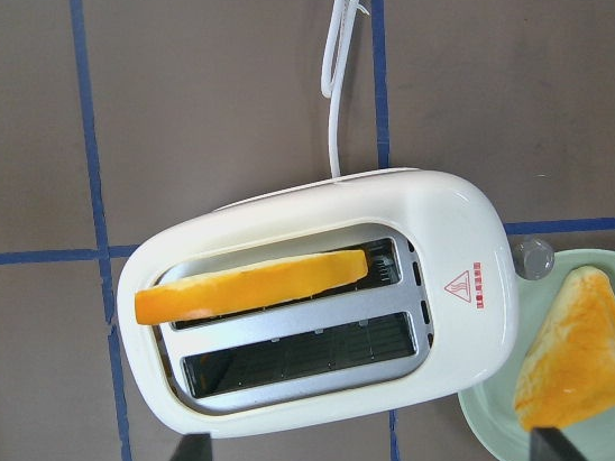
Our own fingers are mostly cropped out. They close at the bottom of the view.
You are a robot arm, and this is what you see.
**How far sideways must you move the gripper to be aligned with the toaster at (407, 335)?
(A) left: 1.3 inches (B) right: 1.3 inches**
(B)

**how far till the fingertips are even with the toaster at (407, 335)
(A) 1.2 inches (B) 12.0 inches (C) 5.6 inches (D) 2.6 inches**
(C)

